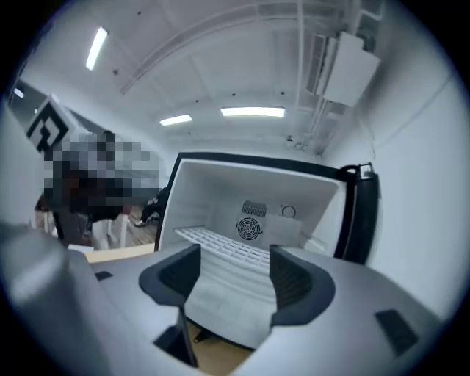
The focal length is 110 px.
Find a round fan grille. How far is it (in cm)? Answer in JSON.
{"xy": [249, 228], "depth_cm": 37.4}
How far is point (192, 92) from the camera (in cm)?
212.2
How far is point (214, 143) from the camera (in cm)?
363.3
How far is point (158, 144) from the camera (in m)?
3.604
